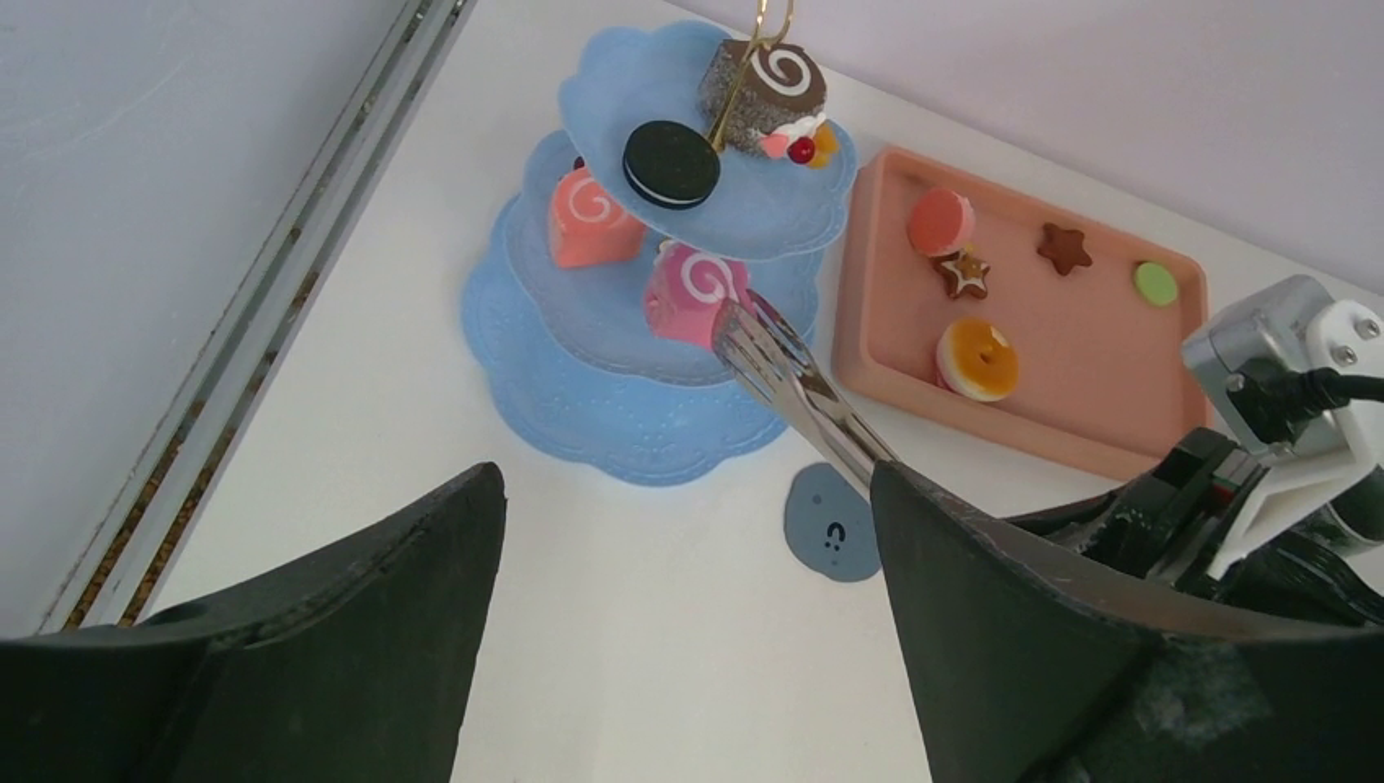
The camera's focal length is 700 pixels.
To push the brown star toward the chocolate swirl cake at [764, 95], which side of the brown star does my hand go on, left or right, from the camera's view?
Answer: right
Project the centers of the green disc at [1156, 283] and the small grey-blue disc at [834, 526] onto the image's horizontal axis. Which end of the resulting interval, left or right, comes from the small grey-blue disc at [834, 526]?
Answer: left
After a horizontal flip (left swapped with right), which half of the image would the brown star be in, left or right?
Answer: left
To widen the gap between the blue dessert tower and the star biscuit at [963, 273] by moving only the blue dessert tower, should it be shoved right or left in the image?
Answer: left
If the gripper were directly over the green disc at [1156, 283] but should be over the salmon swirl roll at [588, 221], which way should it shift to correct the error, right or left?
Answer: left
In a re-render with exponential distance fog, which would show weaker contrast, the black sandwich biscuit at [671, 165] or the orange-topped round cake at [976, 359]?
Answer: the orange-topped round cake
